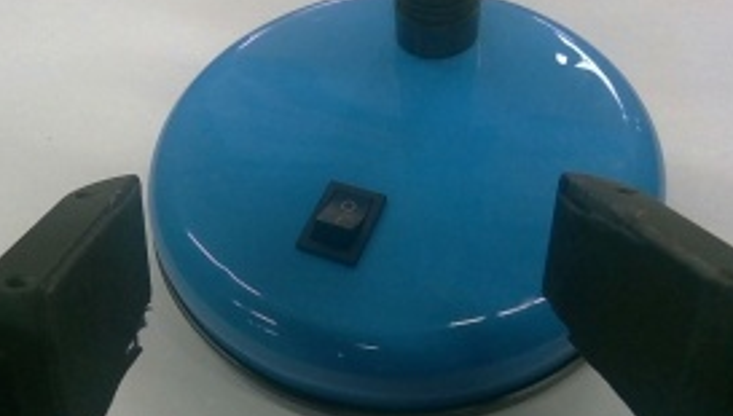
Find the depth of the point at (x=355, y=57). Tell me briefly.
Roughly 177 millimetres from the viewpoint.

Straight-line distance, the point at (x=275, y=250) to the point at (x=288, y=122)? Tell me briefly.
Roughly 42 millimetres.

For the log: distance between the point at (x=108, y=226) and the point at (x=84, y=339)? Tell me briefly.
Approximately 17 millimetres.

